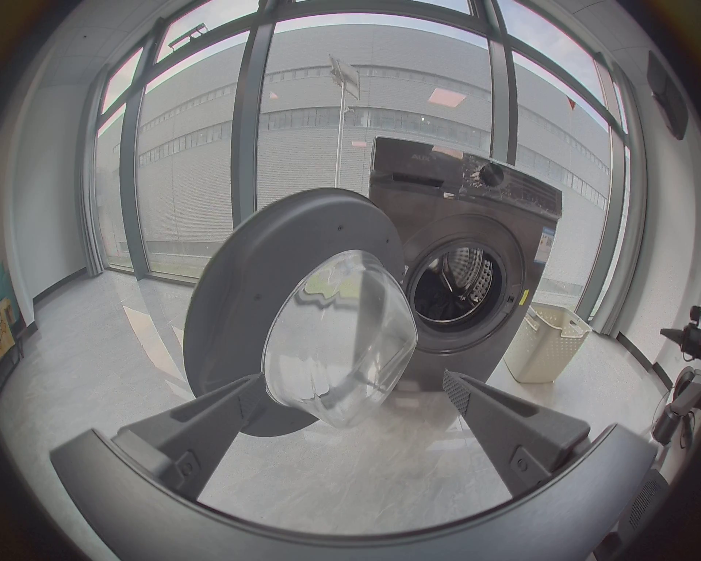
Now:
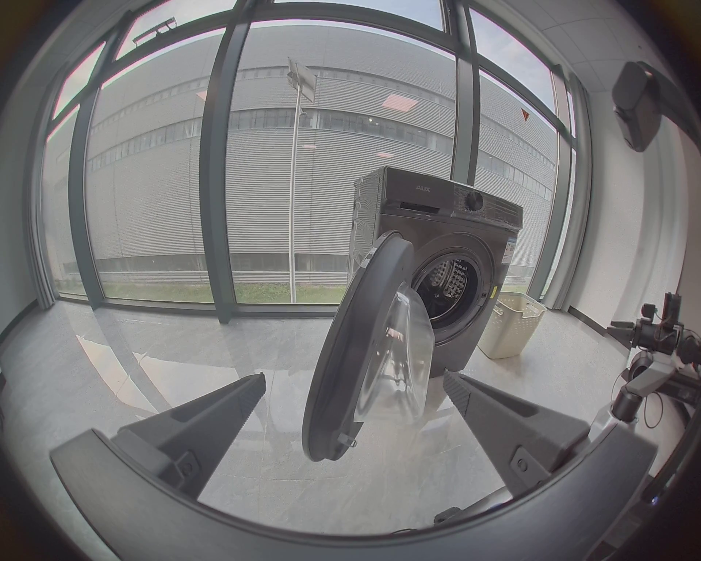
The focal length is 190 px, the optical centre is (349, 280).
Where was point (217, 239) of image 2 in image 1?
hidden
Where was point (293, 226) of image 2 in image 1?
hidden
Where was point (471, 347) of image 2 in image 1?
[493, 361]
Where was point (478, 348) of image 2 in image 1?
[504, 366]
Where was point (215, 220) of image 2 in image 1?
[245, 206]
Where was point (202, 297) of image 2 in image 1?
hidden
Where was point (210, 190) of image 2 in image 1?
[240, 178]
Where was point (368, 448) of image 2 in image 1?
[341, 450]
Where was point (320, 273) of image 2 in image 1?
hidden
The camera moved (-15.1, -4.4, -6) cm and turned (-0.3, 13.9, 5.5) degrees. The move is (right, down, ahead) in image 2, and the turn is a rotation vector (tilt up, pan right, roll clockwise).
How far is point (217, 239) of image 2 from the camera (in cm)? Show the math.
Match in image 1: hidden, so can't triangulate
Depth by eye ≈ 89.5 cm
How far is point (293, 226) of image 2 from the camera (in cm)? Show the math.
Match in image 1: hidden, so can't triangulate
Depth by eye ≈ 104.8 cm
